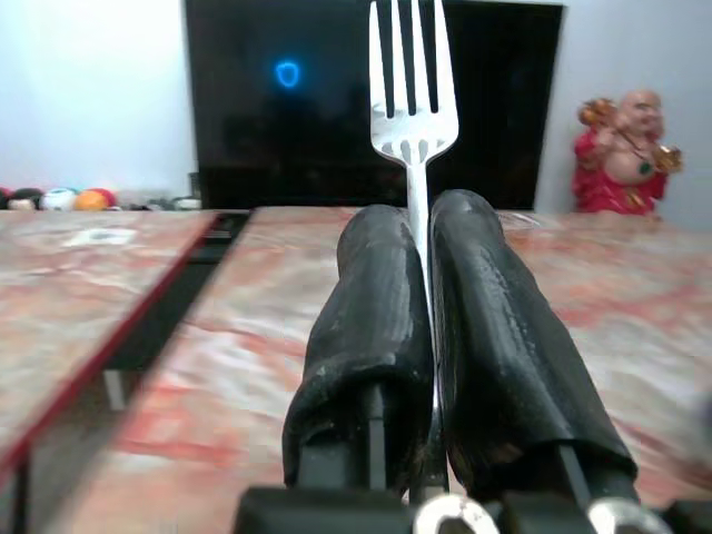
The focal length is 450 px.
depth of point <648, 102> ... 123.5 centimetres
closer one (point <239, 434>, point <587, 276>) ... Point <239, 434>
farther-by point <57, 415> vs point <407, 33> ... 23.4 centimetres
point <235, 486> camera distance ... 26.8 centimetres
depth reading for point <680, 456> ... 30.2 centimetres
